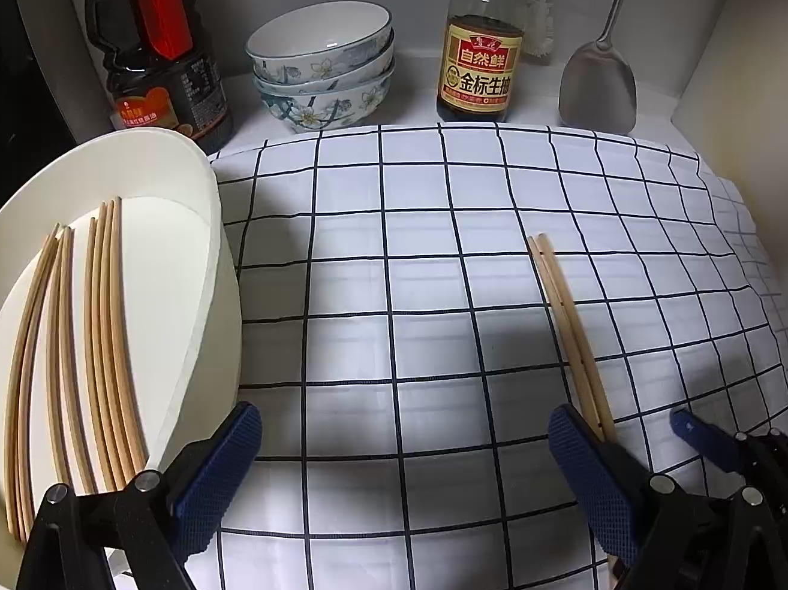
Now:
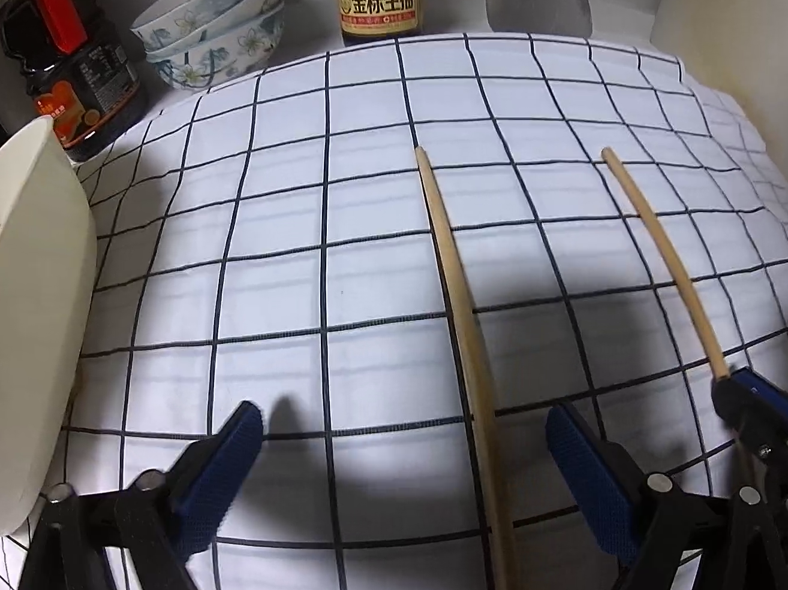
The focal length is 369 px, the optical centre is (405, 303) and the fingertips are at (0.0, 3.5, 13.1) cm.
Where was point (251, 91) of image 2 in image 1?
[375, 150]
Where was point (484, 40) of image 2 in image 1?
[562, 135]
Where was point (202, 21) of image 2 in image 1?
[337, 71]
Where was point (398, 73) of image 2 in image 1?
[501, 159]
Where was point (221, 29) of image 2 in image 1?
[351, 82]
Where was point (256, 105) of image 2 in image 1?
[382, 165]
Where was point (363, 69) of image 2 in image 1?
[473, 149]
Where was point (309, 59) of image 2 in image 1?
[423, 127]
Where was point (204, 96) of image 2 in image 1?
[320, 141]
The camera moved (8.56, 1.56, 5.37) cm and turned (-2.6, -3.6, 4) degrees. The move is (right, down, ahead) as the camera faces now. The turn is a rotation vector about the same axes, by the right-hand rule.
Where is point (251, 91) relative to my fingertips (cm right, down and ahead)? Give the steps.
Same point in image 1: (375, 150)
Lens distortion: too large to triangulate
Depth ≈ 19.7 cm
Right of the camera ≈ -10.1 cm
Down from the camera ≈ -13.9 cm
From the fingertips = (right, down, depth) - fingertips = (-10.1, -13.9, 19.7) - (0.0, 3.5, 13.1) = (-10.1, -17.4, 6.6) cm
Is that point where the fingertips would close? no
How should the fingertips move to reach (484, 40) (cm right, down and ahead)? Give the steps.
Same point in image 1: (562, 135)
Lens distortion: too large to triangulate
Depth ≈ 20.1 cm
Right of the camera ≈ 5.4 cm
Down from the camera ≈ -18.1 cm
From the fingertips = (right, down, depth) - fingertips = (5.4, -18.1, 20.1) - (0.0, 3.5, 13.1) = (5.4, -21.6, 7.0) cm
Is that point where the fingertips would close? no
